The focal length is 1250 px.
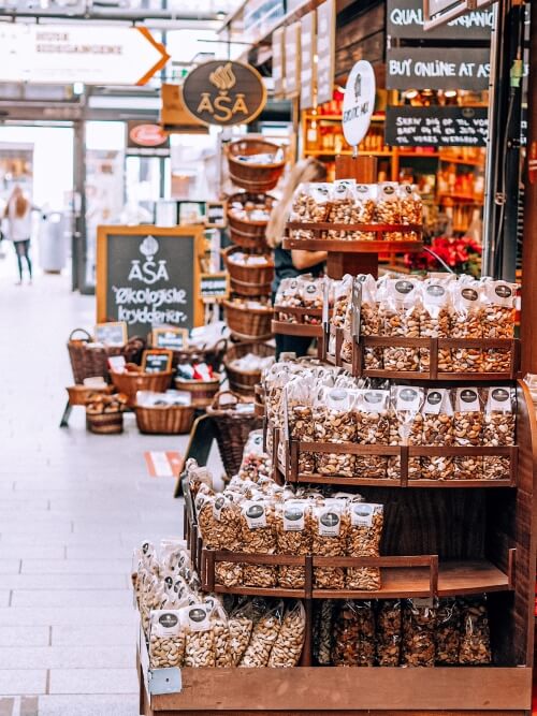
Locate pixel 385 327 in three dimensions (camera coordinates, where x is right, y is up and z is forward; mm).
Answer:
(326, 84, 3494)

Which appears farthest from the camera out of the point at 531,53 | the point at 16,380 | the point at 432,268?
the point at 16,380

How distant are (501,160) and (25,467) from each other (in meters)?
3.72

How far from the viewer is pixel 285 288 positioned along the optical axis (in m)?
5.13

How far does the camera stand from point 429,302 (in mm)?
3477

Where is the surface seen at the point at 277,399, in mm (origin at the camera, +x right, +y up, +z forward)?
(28, -129, 3838)

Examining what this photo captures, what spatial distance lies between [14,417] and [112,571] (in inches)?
166

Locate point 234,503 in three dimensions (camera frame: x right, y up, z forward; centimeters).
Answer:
(-9, -40, 343)

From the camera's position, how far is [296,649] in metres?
3.41

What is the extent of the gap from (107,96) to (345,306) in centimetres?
1761

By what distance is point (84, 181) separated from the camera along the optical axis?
20750mm

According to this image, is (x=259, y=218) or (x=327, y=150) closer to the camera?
(x=259, y=218)

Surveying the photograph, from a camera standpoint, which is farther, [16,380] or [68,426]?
[16,380]

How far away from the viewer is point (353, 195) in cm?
436

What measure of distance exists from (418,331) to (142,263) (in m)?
6.82

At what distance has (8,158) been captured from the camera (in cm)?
3105

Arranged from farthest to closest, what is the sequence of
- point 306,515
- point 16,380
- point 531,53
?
point 16,380, point 531,53, point 306,515

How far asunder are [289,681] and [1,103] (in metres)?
19.2

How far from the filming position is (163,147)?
2031cm

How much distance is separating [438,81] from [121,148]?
1446cm

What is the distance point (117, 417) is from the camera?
29.7ft

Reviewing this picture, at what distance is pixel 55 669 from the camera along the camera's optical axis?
4516 millimetres

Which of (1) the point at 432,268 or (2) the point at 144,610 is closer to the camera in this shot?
(2) the point at 144,610
